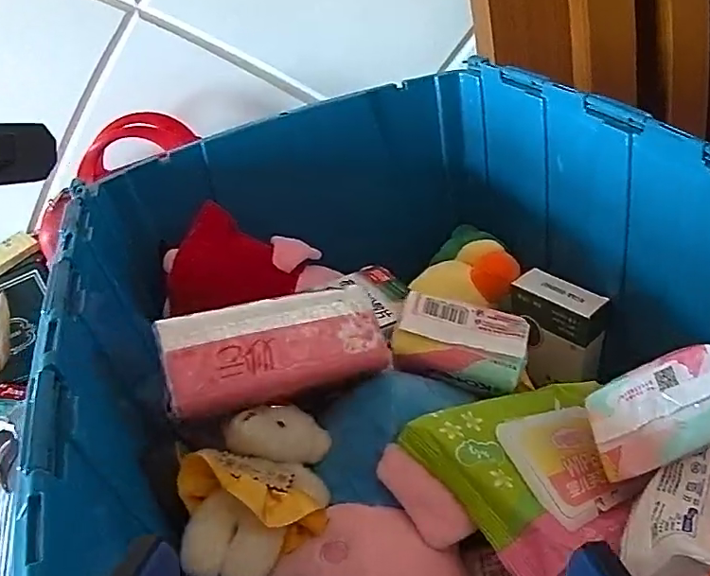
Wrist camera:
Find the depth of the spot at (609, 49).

69.1 cm.

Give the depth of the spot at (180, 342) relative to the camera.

27.9 cm.

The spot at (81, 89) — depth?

71.8 cm.

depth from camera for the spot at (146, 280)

50.3 cm.

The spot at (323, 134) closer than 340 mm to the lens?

No.

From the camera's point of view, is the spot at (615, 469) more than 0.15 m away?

Yes.

